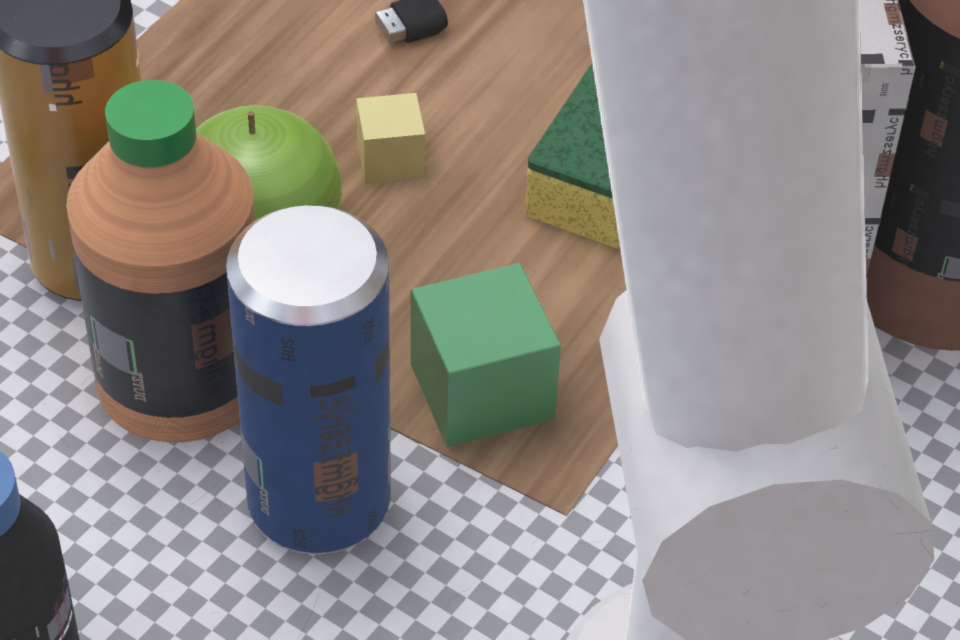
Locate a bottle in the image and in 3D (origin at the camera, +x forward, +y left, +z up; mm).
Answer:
(159, 266), at (753, 111, 18)

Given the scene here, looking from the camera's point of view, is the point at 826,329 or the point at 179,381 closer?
the point at 826,329

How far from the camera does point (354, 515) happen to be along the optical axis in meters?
0.78

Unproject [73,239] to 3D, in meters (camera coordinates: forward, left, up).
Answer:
(0.771, 0.144, 0.028)

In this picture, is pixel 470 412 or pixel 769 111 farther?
pixel 470 412

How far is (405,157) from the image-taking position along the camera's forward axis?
2.997 feet

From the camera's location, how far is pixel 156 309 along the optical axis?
0.77 m

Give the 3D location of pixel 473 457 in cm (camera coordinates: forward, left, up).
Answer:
(82.5, 0.2, -5.2)

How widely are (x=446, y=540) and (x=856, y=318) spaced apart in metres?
0.28

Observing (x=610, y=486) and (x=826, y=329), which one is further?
(x=610, y=486)

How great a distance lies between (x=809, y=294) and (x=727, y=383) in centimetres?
3.5

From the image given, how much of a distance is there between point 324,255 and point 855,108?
0.818ft

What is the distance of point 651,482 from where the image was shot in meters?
0.59

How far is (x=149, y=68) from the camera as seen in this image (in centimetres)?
96.6

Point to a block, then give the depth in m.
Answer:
(484, 354), 0.801 m

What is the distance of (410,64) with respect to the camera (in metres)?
0.97

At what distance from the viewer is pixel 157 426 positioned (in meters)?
0.82

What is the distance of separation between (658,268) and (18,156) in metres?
0.36

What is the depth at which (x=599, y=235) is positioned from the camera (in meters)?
0.90
